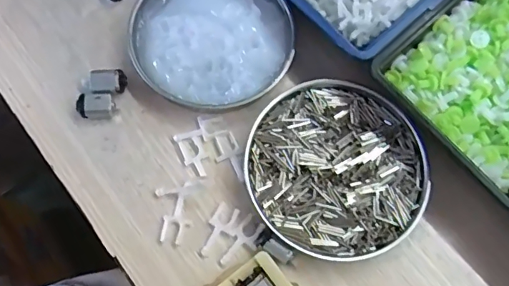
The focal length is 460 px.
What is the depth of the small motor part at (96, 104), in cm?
36.3
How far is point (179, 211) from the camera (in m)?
0.337
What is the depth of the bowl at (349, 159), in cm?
35.0
